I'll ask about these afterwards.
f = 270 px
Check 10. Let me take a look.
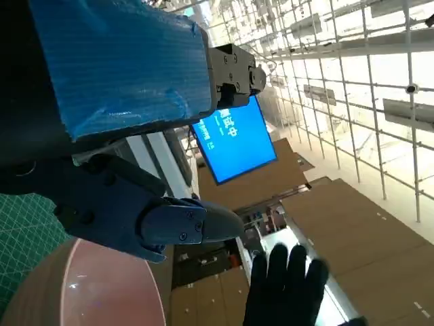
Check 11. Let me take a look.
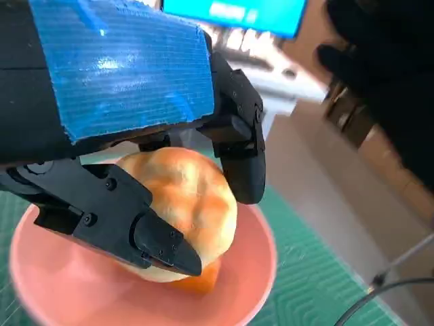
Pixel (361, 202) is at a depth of 2.05 m.
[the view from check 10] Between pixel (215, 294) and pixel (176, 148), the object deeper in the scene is pixel (215, 294).
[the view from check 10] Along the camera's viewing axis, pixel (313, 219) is 2.99 m out.
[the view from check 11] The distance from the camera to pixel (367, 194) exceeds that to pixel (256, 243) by 1.92 m.
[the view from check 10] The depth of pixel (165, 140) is 1.08 m.
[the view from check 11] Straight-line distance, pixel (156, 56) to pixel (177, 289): 0.22 m.
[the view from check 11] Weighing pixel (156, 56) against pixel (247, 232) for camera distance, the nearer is pixel (156, 56).
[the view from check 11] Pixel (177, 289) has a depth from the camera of 0.24 m.
